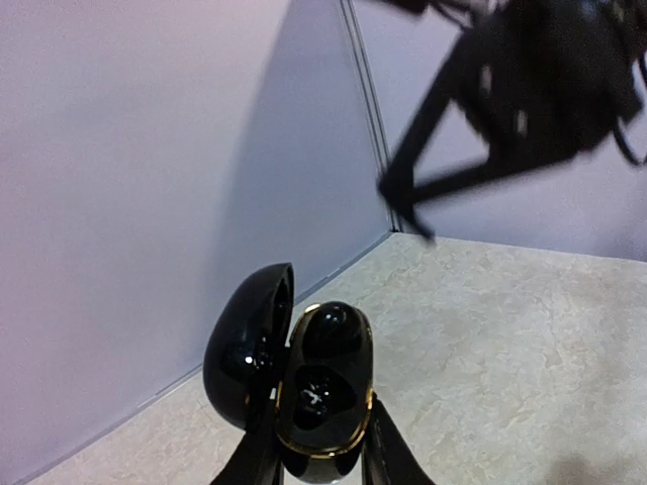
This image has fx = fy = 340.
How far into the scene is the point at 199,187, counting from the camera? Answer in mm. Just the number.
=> 596
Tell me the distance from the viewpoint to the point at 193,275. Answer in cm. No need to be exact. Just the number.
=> 60
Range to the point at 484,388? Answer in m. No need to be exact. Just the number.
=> 0.40
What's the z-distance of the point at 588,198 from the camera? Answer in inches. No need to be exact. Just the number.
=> 23
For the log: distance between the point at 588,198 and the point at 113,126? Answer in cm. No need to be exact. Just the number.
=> 93
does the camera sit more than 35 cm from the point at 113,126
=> Yes.
